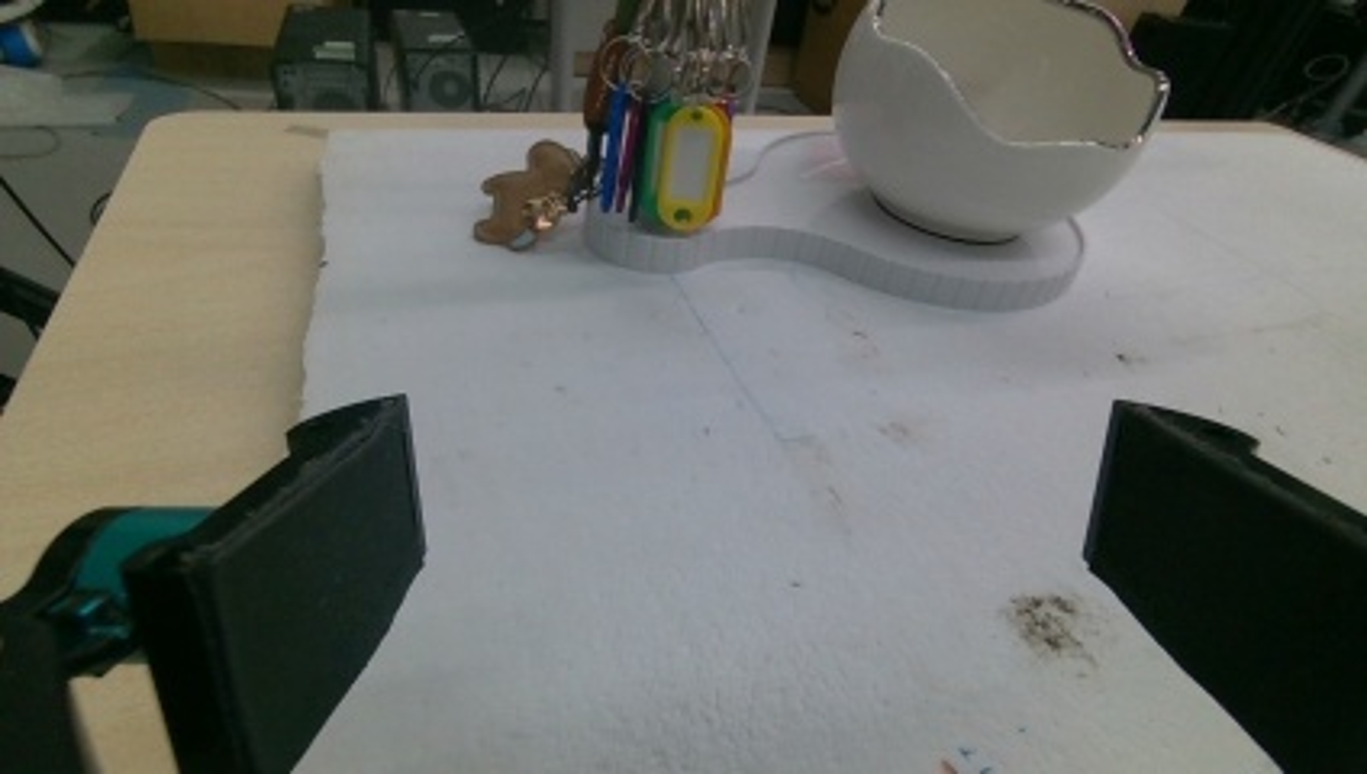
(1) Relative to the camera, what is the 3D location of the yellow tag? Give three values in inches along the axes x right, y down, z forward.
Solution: (0.2, -3.7, 10.2)
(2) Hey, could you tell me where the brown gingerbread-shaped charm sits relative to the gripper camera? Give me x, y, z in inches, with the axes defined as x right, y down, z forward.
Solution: (-2.5, -3.4, 11.7)
